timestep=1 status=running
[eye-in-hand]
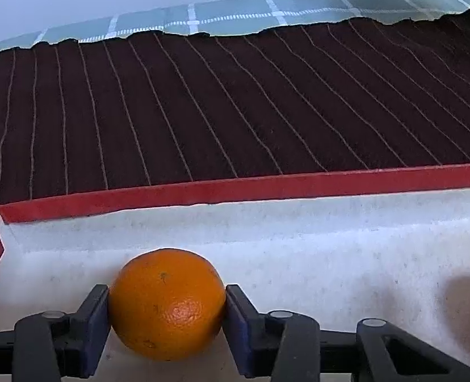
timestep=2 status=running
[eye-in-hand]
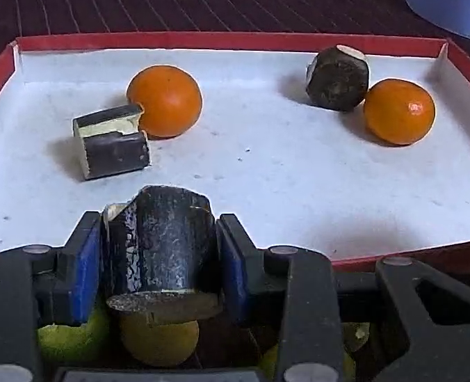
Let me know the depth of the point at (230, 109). 32.4 centimeters
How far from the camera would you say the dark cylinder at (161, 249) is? 13.1 centimeters
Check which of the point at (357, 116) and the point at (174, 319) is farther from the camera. the point at (357, 116)
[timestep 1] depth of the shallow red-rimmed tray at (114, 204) 18.6 centimeters
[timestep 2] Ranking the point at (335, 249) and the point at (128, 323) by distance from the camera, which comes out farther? the point at (335, 249)
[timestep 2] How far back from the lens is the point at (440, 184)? 28.4 centimeters
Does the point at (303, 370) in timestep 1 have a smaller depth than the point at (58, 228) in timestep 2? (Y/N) Y
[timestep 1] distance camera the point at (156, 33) 38.1 centimeters
